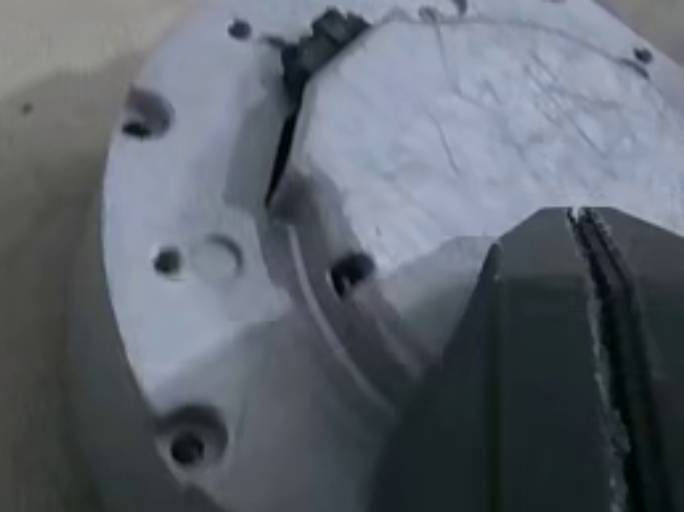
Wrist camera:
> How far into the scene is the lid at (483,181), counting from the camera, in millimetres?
110
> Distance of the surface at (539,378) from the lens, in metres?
0.071
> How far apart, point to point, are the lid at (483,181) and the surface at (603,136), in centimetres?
2.1
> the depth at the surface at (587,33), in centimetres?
13.5
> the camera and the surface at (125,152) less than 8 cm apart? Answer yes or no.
No.
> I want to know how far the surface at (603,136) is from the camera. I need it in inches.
4.8
